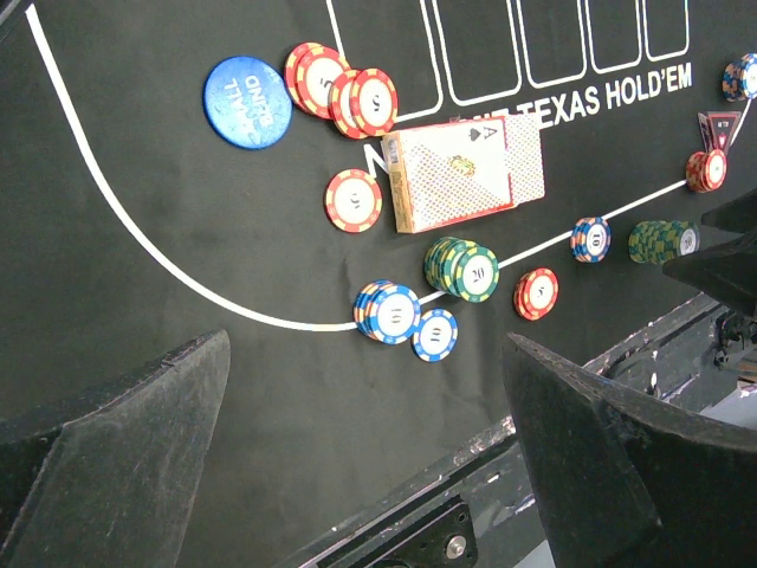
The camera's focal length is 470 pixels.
If you stood facing the lens, would the blue chip at (434, 337) be on your right compared to the blue disc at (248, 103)? no
If I exchange the positions of the blue disc and the blue chip at (434, 337), which way does the blue disc travel in this photo, right or left? right
If you convert top-origin pixel y to y-up coordinates using y' = height - y, which has the larger y', the blue disc or the blue chip at (434, 337)? the blue disc
